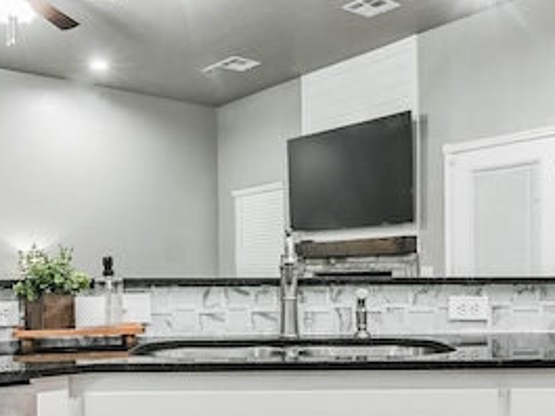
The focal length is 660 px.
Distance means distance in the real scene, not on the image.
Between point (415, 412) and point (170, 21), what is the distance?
437cm

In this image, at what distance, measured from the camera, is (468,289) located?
1.78 m

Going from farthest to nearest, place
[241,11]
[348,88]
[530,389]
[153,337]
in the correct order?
[348,88], [241,11], [153,337], [530,389]

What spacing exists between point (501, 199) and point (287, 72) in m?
2.47

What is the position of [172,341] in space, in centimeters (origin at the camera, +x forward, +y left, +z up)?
(165, 26, -34)

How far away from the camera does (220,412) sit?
117 centimetres

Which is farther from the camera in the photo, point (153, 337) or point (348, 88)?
point (348, 88)

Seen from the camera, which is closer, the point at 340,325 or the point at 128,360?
the point at 128,360

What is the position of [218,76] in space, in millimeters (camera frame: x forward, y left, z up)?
(6295, 523, 1148)

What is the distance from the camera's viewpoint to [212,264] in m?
7.12

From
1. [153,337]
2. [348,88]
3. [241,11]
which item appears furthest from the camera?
[348,88]

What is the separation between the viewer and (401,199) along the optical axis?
5.09 metres

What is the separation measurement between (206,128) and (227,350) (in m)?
5.70

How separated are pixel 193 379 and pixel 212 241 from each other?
593 cm

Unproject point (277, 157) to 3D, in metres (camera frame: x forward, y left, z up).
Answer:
(6.49, -0.01, 0.44)

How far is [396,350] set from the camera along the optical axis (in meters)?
1.65

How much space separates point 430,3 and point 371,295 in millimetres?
3399

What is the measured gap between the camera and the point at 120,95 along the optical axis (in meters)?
6.72

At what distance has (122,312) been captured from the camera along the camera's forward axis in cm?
173

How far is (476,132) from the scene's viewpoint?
470cm

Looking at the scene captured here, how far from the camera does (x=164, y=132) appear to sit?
6966mm

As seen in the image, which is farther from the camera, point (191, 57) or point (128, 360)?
point (191, 57)

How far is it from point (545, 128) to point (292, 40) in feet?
6.89
